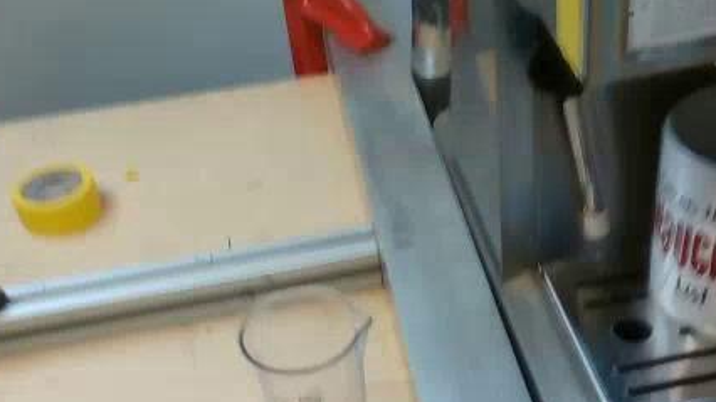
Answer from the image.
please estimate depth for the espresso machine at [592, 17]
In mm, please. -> about 330 millimetres
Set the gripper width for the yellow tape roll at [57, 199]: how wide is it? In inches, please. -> about 2.1 inches
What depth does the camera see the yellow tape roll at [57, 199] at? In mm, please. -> about 697 millimetres
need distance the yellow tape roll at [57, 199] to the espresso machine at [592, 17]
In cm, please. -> about 46.9 centimetres
